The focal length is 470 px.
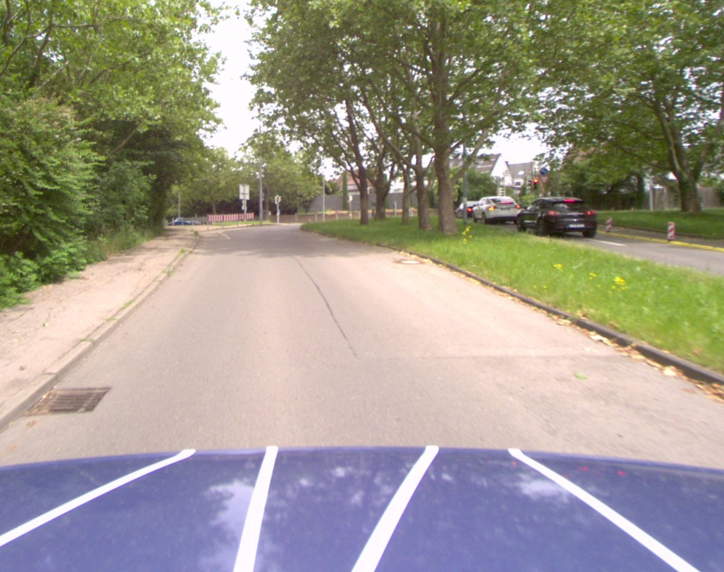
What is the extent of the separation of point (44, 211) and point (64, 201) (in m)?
1.58

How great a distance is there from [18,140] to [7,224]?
151 centimetres

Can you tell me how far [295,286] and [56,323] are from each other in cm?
436

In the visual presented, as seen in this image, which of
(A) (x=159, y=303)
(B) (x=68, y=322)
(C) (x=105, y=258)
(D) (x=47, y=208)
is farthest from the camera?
(C) (x=105, y=258)

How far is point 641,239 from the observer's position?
20151 mm

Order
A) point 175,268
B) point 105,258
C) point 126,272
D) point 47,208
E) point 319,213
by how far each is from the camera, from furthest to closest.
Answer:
1. point 319,213
2. point 105,258
3. point 175,268
4. point 126,272
5. point 47,208

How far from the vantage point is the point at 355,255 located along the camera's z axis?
14.5 metres

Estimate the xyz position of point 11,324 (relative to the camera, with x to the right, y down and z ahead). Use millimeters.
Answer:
(-4807, 575, 5837)

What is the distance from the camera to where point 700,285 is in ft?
30.9

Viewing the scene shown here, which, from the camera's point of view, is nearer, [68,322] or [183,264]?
[68,322]

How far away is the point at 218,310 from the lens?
7.33 m

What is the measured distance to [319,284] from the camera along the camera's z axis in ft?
30.8

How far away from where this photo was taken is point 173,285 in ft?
31.2

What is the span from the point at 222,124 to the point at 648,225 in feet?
86.3

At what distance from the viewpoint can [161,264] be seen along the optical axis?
38.0ft

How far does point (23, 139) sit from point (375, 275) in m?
7.31

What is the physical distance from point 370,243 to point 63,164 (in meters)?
11.8

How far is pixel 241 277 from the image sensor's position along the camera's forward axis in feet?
33.8

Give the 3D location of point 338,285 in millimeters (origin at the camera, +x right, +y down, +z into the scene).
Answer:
(-555, -31, 9312)

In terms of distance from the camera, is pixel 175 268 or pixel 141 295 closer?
pixel 141 295

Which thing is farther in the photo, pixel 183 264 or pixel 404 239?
pixel 404 239

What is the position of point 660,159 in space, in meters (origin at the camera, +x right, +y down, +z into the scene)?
(18.14, -8.19, 32.97)

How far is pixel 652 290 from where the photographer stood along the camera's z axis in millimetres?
8720
